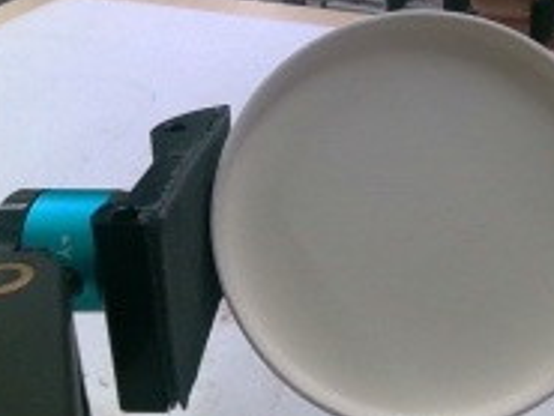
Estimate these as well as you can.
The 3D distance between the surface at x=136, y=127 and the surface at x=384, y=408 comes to 15.6 in.
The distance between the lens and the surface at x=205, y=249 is 3.4 in.
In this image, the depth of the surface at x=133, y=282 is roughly 2.9 in.
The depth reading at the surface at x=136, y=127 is 17.8 in.
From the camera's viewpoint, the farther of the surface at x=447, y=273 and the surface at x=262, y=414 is the surface at x=262, y=414.
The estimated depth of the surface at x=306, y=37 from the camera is 24.3 in.
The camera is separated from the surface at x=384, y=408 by 3.1 in.
